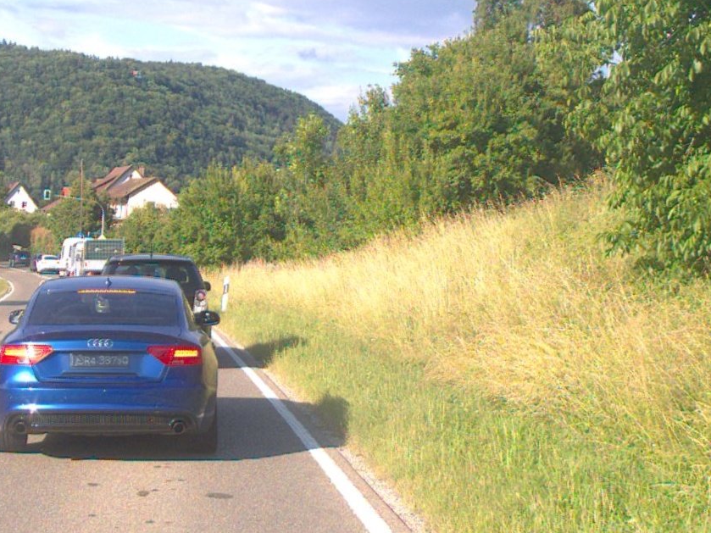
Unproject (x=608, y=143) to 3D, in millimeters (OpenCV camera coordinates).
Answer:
(3074, -1431, 17000)

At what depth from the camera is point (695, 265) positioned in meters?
17.6

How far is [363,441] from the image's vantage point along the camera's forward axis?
11.7 metres

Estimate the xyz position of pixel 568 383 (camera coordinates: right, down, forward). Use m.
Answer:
(1.85, 0.97, 12.13)

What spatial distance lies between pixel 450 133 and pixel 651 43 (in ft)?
93.6

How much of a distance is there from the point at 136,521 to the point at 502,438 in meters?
3.73

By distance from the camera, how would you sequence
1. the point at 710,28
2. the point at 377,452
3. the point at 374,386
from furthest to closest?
1. the point at 710,28
2. the point at 374,386
3. the point at 377,452

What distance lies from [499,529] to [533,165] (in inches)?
1619

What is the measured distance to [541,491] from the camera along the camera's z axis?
8.35 m

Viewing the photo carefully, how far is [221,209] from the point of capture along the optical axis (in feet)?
254

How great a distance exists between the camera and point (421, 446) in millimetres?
10482

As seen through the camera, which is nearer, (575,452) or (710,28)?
(575,452)

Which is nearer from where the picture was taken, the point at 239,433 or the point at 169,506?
the point at 169,506

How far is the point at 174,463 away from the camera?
416 inches

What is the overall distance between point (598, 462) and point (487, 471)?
0.83m

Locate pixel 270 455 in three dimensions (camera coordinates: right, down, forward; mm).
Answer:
(-691, 1467, 11141)

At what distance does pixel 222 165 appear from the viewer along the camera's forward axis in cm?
7936

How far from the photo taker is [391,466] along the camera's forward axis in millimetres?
10400

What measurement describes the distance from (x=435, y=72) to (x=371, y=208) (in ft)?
47.4

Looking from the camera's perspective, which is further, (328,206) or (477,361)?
(328,206)

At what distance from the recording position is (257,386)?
17.1m

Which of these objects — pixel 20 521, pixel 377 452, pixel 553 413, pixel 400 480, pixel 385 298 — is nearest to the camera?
pixel 20 521

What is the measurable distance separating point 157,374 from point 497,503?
9.89ft
